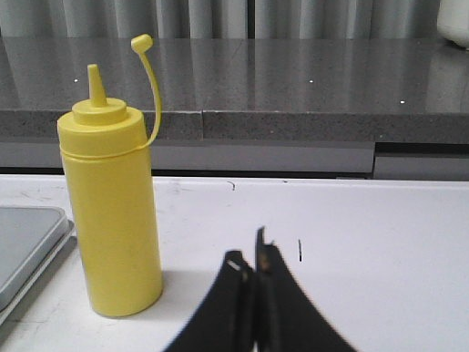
From the wrist camera view, is the scale near (7, 245) on the gripper's left side? Yes.
How far is the bottle laterally from where the fingertips are? Use mm. Roughly is fine. Don't use digits. One hundred two millimetres to the left.
If the end effector travels 500 millimetres straight along where it's pointed, does it stop short of the scale near (7, 245)? No.
How much approach distance remains between the fingertips and the bottle? Use mm. Roughly is fine. Don't use digits. One hundred ninety-nine millimetres.
